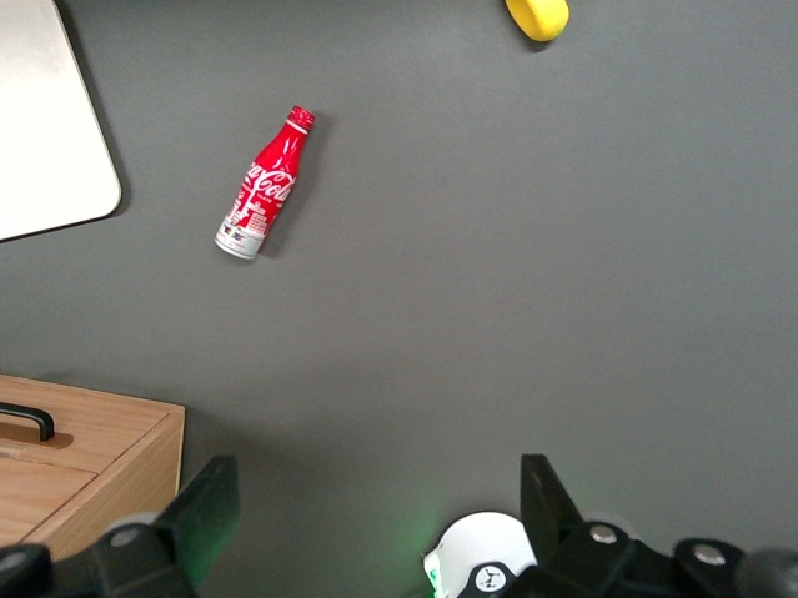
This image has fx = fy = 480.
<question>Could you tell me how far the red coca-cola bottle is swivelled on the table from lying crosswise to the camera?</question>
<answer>59 degrees</answer>
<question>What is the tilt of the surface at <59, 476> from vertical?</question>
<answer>3 degrees</answer>
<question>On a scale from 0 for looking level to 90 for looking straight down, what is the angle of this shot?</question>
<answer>77 degrees</answer>
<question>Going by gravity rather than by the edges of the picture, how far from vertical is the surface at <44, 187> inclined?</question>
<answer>90 degrees</answer>
